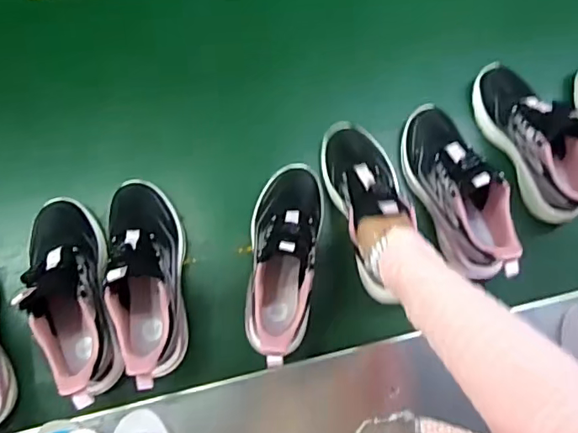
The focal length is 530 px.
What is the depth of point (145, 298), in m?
0.613
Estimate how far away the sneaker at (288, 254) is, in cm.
67.0
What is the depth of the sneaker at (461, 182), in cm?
72.0
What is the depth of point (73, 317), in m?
0.608
